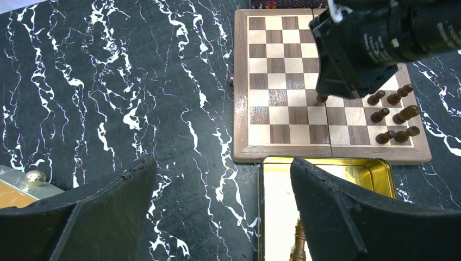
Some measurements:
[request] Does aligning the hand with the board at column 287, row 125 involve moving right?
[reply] Yes.
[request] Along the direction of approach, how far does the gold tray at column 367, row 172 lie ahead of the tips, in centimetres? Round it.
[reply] Still 9 centimetres.
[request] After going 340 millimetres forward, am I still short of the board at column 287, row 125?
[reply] No.
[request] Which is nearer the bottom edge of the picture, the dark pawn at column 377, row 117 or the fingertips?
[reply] The fingertips are closer to the bottom edge than the dark pawn at column 377, row 117.
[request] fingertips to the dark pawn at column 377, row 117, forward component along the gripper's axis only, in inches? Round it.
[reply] 6 inches or so.
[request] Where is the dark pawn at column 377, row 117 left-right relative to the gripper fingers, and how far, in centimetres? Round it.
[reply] Around 23 centimetres right.
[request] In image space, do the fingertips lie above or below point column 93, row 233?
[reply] The fingertips appear above point column 93, row 233 in the picture.
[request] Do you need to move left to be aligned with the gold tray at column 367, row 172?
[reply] No.
